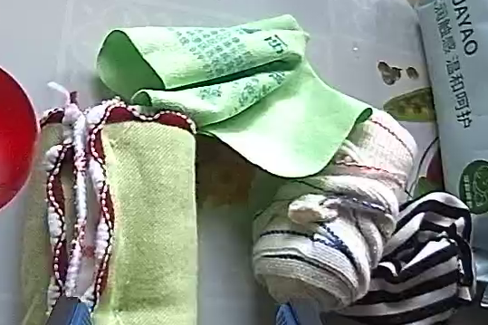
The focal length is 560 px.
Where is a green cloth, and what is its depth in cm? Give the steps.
Pixel: (250, 90)
Opposite edges: (148, 27), (350, 131)
Span in pixels = √((350 − 148)² + (131 − 27)²) = 227 px
Physical span ≈ 8.6 cm
Depth = focal length × physical span / span in pixels = 560 × 8.6 / 227 = 21.2 cm
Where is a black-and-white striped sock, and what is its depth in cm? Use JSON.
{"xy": [420, 281], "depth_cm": 20.8}
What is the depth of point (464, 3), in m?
0.237
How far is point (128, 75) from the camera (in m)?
0.210
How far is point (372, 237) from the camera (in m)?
0.187
